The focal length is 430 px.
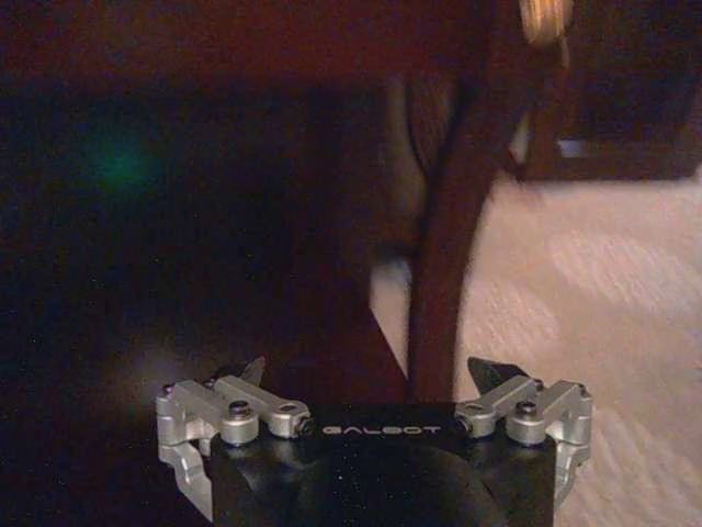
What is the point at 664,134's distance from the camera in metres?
1.527

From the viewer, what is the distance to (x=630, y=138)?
1542mm

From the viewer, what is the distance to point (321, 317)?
0.829 meters

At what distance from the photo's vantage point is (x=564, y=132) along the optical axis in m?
1.514

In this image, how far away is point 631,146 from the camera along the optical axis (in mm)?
1546

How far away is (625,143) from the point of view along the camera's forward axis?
1543mm

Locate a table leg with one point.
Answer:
(444, 276)

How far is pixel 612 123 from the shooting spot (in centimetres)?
151.6
